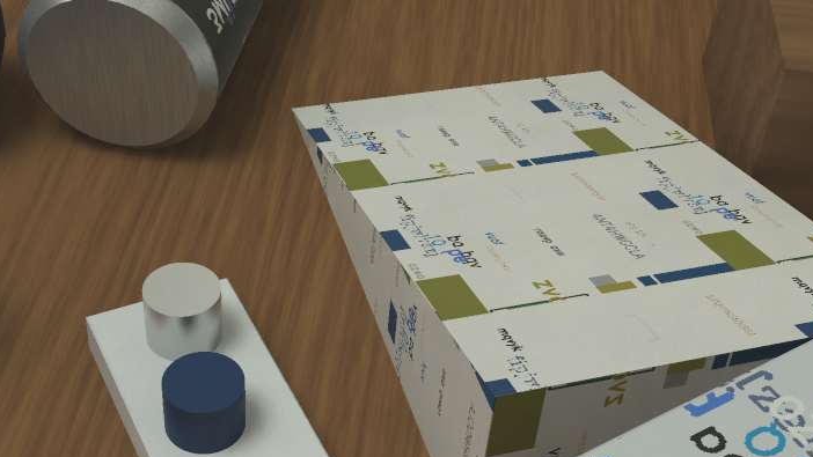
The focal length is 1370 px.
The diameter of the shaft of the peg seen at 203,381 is 0.017m.
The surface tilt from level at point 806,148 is 90 deg.
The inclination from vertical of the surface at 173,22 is 31 deg.
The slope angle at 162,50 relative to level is 90 deg.
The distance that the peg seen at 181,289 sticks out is 0.014m.
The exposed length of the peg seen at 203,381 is 0.013m.
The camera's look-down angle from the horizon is 42 deg.
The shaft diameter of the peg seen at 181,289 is 0.017m.
